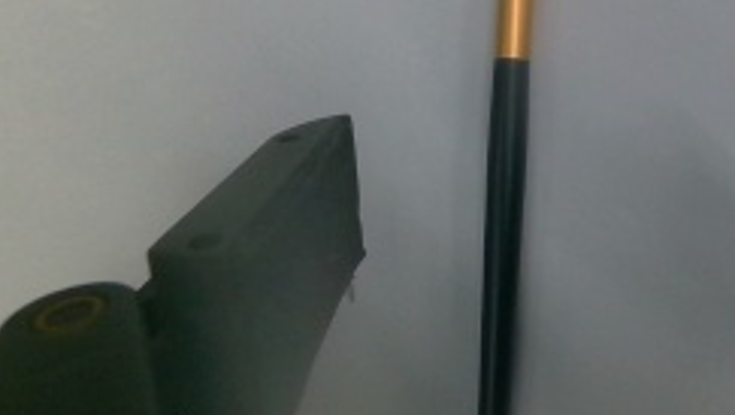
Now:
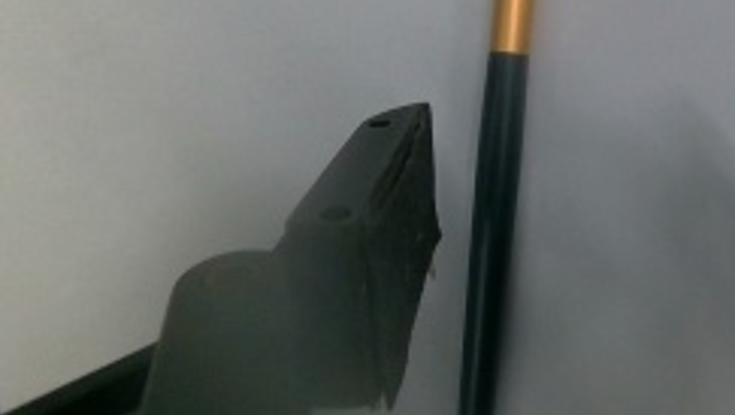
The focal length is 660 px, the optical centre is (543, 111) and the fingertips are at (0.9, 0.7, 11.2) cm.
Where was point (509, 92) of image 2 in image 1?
[513, 97]
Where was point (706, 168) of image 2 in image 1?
[721, 186]
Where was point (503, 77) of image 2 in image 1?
[507, 81]
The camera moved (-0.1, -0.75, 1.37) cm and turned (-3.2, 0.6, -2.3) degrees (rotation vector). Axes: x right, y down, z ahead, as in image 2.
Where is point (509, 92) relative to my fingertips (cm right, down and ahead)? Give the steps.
In image 1: (513, 97)
Lens distortion: small
With the camera's turn undone = (513, 97) rotated by (3.2, -0.6, 2.3) degrees = (507, 59)
Disparity in y = 59 − 92 = -33 px
Pixels from centre = 59 − 111 = -52 px
Depth = (focal length × move down − pixels from centre × move ahead) / disparity = (660 × (-0.75) − (-52) × 1.37) / (-33) = (-495 − (-71.24)) / (-33) = -423.76 / (-33) = 12.8 cm
Right of the camera = (x − centre x) × depth / focal length = (509 − 543) × 12.8 / 660 = -0.7 cm
Down from the camera = (y − centre y) × depth / focal length = (92 − 111) × 12.8 / 660 = -0.4 cm
Offset = (right, down, depth) − fingertips = (-0.7, -0.4, 12.8) − (0.9, 0.7, 11.2) = (-1.6, -1.1, 1.6) cm
Would the fingertips close on that exact spot? no
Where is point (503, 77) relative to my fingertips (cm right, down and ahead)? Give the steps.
In image 1: (507, 81)
Lens distortion: small
With the camera's turn undone = (507, 81) rotated by (3.2, -0.6, 2.3) degrees = (502, 42)
Disparity in y = 42 − 77 = -35 px
Pixels from centre = 42 − 111 = -69 px
Depth = (focal length × move down − pixels from centre × move ahead) / disparity = (660 × (-0.75) − (-69) × 1.37) / (-35) = (-495 − (-94.53)) / (-35) = -400.47 / (-35) = 11.4 cm
Right of the camera = (x − centre x) × depth / focal length = (503 − 543) × 11.4 / 660 = -0.7 cm
Down from the camera = (y − centre y) × depth / focal length = (77 − 111) × 11.4 / 660 = -0.6 cm
Offset = (right, down, depth) − fingertips = (-0.7, -0.6, 11.4) − (0.9, 0.7, 11.2) = (-1.6, -1.3, 0.2) cm
Would the fingertips close on that exact spot? maybe
